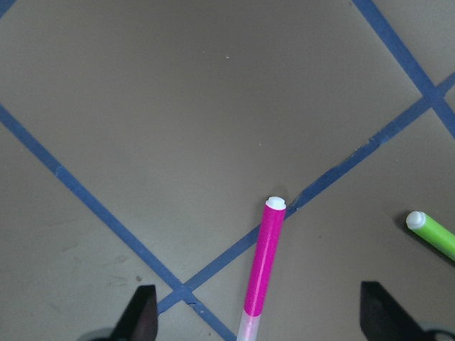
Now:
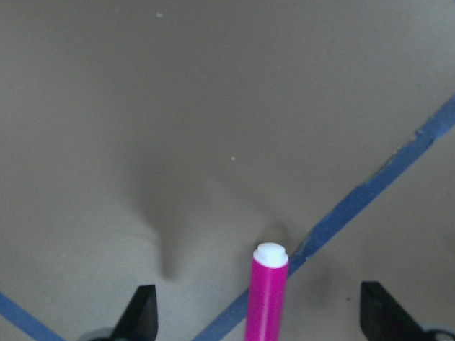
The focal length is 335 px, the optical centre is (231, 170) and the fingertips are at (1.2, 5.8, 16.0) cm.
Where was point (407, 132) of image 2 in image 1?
[364, 138]
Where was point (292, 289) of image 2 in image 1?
[286, 227]
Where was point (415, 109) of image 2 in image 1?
[370, 125]
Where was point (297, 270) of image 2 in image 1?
[290, 216]
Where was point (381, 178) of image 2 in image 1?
[346, 164]
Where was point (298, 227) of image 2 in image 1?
[294, 189]
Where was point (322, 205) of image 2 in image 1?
[310, 177]
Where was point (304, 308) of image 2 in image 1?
[292, 241]
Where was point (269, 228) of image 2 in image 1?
[276, 188]
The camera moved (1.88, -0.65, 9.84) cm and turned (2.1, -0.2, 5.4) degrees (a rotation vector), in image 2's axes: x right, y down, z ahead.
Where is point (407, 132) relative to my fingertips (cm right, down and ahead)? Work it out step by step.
Match in image 1: (364, 138)
Lens distortion: small
Corrected for the turn = (364, 138) rotated by (-2.1, 0.2, -5.4) degrees = (362, 138)
Disparity in x = 362 - 407 = -45 px
Pixels from centre = 362 - 231 = 131 px
Depth = (focal length · move right - pixels from centre · move ahead) / disparity = (335 · 1.88 - 131 · 9.84) / (-45) = (629.8 - 1289.04) / (-45) = -659.24 / (-45) = 14.6 cm
Right of the camera = (x - centre x) · depth / focal length = (407 - 231) · 14.6 / 335 = 7.7 cm
Down from the camera = (y - centre y) · depth / focal length = (132 - 170) · 14.6 / 335 = -1.7 cm
From the fingertips = (right, down, depth) - fingertips = (7.7, -1.7, 14.6) - (1.2, 5.8, 16.0) = (6.5, -7.5, -1.4) cm
Between the fingers? no
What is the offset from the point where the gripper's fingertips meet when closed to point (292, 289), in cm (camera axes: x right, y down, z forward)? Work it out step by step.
Match in image 1: (286, 227)
Lens distortion: small
Corrected for the turn = (286, 227) rotated by (-2.1, 0.2, -5.4) degrees = (293, 234)
Disparity in y = 234 - 289 = -55 px
Pixels from centre = 234 - 170 = 64 px
Depth = (focal length · move down - pixels from centre · move ahead) / disparity = (335 · (-0.65) - 64 · 9.84) / (-55) = (-217.75 - 629.76) / (-55) = -847.51 / (-55) = 15.4 cm
Right of the camera = (x - centre x) · depth / focal length = (292 - 231) · 15.4 / 335 = 2.8 cm
Down from the camera = (y - centre y) · depth / focal length = (289 - 170) · 15.4 / 335 = 5.5 cm
From the fingertips = (right, down, depth) - fingertips = (2.8, 5.5, 15.4) - (1.2, 5.8, 16.0) = (1.6, -0.3, -0.6) cm
Between the fingers? yes
